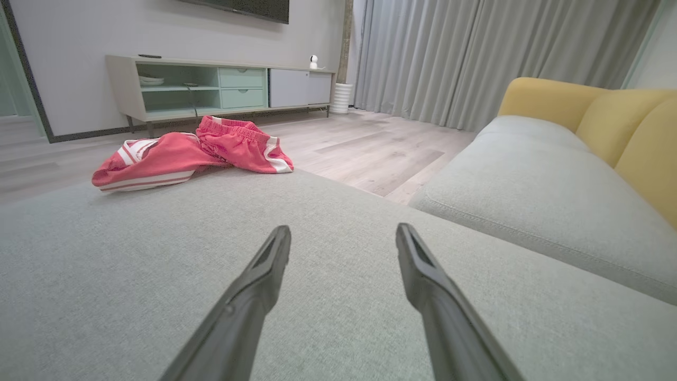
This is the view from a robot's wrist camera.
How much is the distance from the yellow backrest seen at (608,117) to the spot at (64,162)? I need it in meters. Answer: It's about 2.987 m.
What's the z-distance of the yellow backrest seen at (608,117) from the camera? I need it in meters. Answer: I'd say 1.393 m.
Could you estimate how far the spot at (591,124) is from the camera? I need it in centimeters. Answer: Looks like 166.9 cm.
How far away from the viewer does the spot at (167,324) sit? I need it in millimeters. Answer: 200 mm from the camera.
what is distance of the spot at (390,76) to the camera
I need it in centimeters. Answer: The spot at (390,76) sits about 367.1 cm away.
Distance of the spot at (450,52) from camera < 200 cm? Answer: No
